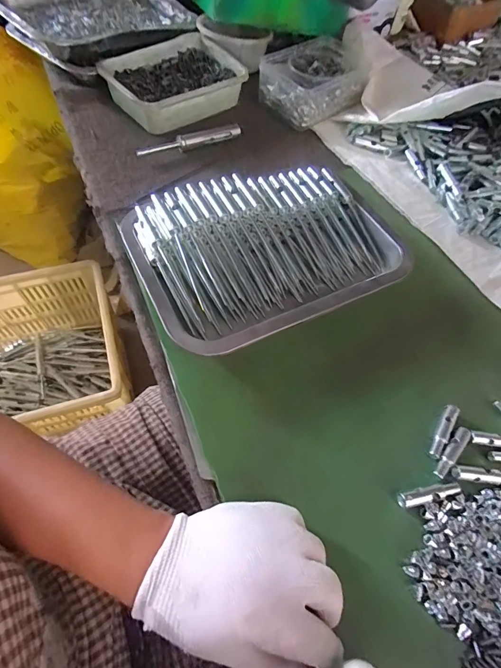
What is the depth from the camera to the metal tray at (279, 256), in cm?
36.0
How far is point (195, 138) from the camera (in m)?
0.453
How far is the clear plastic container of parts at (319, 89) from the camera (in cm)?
53.5
